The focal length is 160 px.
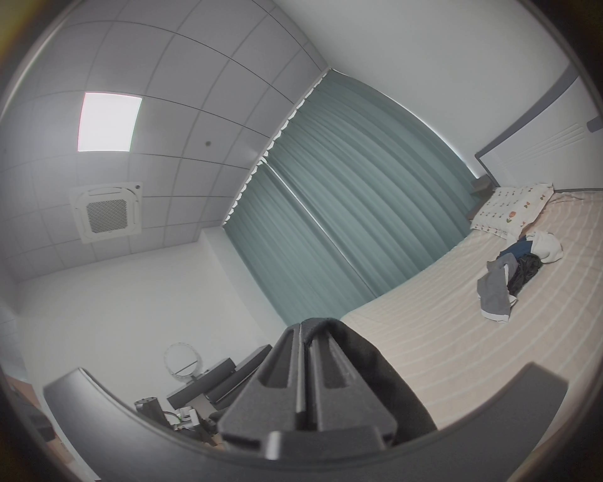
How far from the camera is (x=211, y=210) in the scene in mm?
2658

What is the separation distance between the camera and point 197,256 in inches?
109.88

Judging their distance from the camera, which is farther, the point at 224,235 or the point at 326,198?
the point at 224,235

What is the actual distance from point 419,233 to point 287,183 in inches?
69.62

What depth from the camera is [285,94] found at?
167.8 centimetres

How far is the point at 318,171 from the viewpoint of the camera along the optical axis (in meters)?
1.960

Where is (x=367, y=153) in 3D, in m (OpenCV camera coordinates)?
(0.751, -0.984, 1.616)

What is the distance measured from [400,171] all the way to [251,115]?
1.887 m

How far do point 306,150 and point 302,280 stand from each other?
5.985 ft

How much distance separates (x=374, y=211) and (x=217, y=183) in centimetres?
224.9

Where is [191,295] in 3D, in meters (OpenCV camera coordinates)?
(-1.804, 0.897, 2.307)

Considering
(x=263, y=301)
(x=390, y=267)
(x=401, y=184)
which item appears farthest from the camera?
(x=263, y=301)

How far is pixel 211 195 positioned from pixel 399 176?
2635 mm

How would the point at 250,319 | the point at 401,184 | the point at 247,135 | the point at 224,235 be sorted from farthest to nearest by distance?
the point at 224,235
the point at 250,319
the point at 247,135
the point at 401,184

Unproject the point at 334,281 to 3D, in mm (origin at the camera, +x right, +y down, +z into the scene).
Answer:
(441, 536, 2097)

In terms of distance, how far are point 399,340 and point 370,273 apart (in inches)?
45.76

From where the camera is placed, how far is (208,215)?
8.849 feet

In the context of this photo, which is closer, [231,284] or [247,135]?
[247,135]

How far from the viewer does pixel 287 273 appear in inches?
98.31

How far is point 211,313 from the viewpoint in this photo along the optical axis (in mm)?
2322

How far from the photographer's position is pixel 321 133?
184.8 centimetres

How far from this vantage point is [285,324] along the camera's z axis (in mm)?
2600

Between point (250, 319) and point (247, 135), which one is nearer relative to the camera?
point (247, 135)
